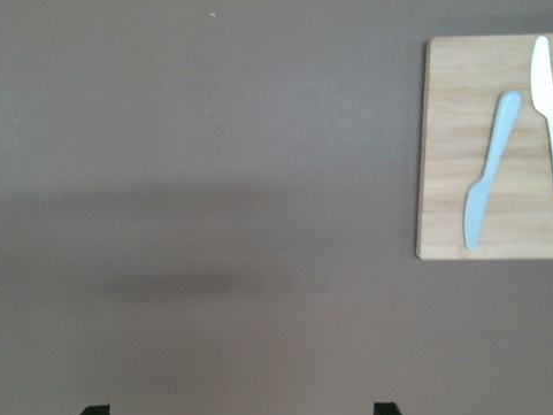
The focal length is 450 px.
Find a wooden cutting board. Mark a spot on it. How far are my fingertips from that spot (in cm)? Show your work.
Where the fingertips would meet: pixel (242, 410), depth ≈ 16.4 cm
Wooden cutting board: pixel (530, 223), depth ≈ 49.9 cm
Ahead = object depth - fingertip depth = 49.9 - 16.4 = 33.5 cm
Right of the fingertips ≈ 30.3 cm
Down from the fingertips ≈ -8.8 cm
Distance = √(ahead² + right² + down²) = √(33.5² + 30.3² + (-8.8)²) = 46.0 cm
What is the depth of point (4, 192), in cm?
52.3
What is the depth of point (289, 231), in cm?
52.3
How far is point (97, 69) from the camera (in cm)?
48.9
